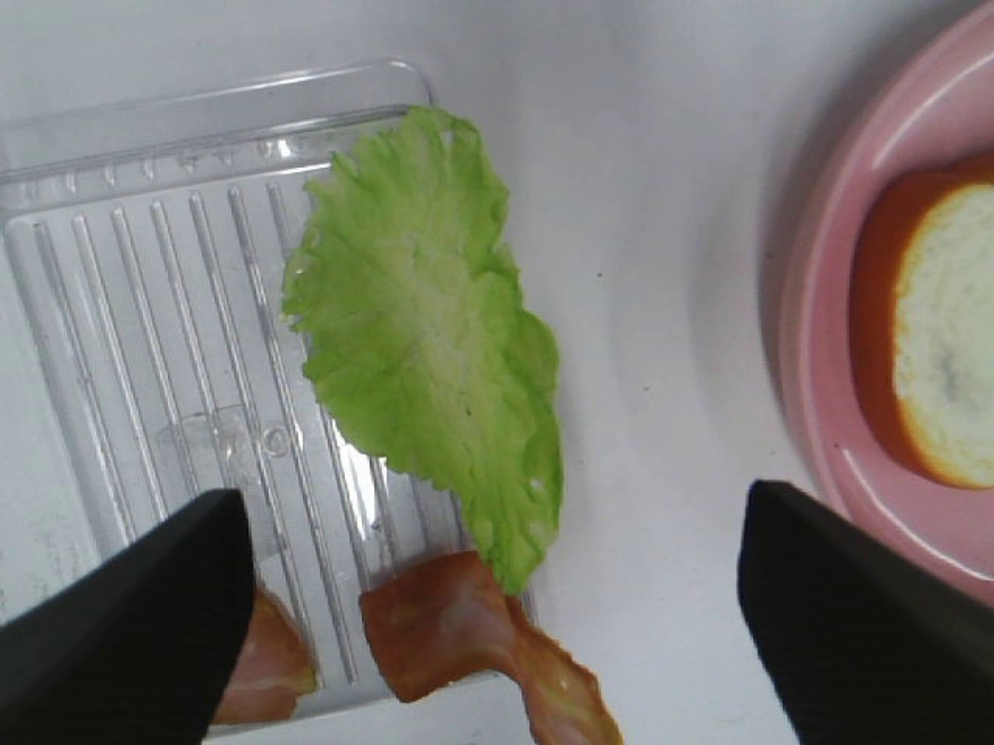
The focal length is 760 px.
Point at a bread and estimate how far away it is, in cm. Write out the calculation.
Pixel: (923, 264)
Edges: (921, 171), (921, 474)
Apparent size = 474 - 171 = 303 px
Real size: about 9.0 cm
Distance = focal length * real size / apparent size = 760 * 9.0 / 303 = 22.6 cm
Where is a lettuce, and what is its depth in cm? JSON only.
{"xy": [429, 363], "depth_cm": 20.5}
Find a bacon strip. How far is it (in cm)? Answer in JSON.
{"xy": [443, 624], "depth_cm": 24.3}
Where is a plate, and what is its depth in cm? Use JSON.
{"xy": [929, 117], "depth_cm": 22.6}
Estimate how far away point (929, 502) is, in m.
0.247
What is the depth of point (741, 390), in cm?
24.5
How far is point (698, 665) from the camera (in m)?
0.259
